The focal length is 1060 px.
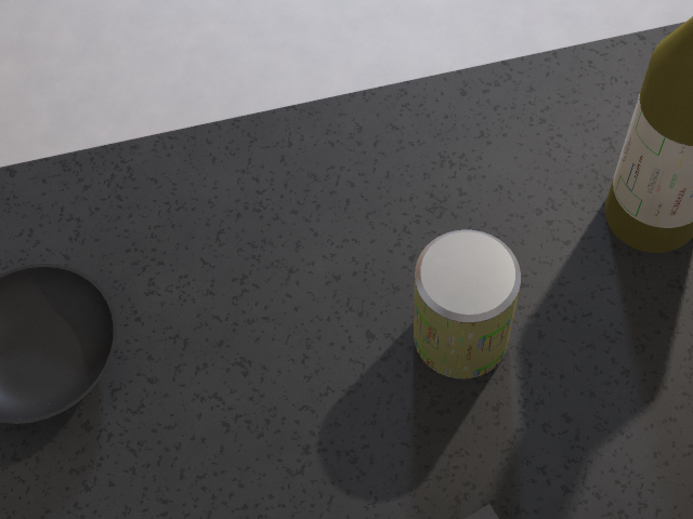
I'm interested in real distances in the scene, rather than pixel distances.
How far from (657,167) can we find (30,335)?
50.6 centimetres

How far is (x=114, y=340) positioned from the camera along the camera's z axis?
0.82 meters

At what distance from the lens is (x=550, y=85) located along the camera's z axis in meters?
0.96

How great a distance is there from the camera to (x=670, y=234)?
843 mm

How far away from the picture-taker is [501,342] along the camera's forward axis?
2.582 ft

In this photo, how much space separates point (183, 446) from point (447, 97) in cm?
39.0

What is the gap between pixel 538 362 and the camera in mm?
828

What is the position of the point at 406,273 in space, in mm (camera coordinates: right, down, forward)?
(49, 11, 871)

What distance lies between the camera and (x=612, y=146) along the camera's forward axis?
3.023 feet

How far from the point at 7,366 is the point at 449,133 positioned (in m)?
0.42

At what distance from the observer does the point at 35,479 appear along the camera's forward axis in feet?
2.63

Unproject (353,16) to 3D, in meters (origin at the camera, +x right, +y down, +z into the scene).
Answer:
(0.013, -0.467, 2.035)

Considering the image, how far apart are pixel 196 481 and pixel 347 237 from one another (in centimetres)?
23.9

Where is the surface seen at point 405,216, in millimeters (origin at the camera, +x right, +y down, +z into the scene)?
(50, -36, 897)

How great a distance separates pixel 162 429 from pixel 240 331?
10.1 cm

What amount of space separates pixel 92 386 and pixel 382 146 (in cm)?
32.7

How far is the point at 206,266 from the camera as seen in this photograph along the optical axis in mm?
884

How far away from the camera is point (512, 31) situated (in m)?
2.00
